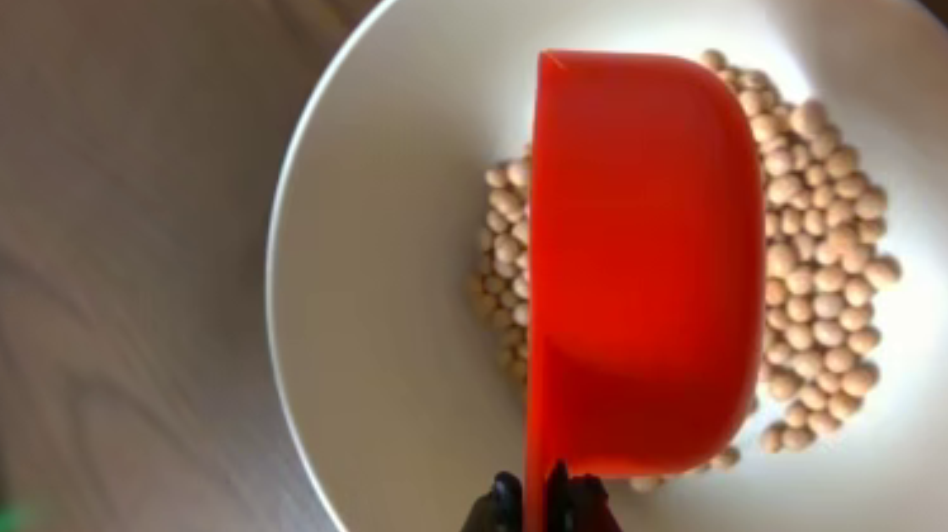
Longest visible extent of the scoop?

5.3 cm

Width of the scoop please.

2.9 cm

